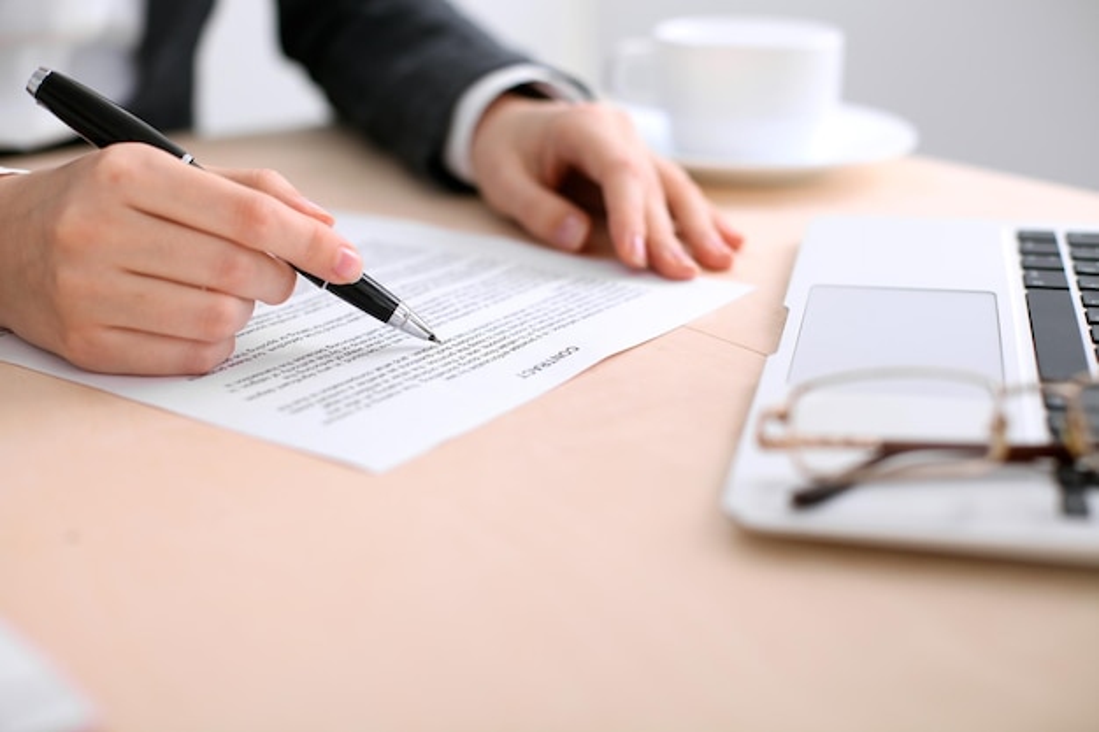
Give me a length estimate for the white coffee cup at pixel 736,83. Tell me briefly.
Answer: Estimated 10.8 centimetres.
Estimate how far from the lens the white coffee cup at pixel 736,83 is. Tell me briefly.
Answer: The depth is 80.3 centimetres.
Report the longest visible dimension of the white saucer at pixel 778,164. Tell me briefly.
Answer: Looks like 12.8 centimetres.
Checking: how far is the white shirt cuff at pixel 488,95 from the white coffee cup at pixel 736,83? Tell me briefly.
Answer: Roughly 11.5 centimetres in a straight line.
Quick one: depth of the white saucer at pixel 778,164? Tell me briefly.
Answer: Estimated at 80.5 centimetres.
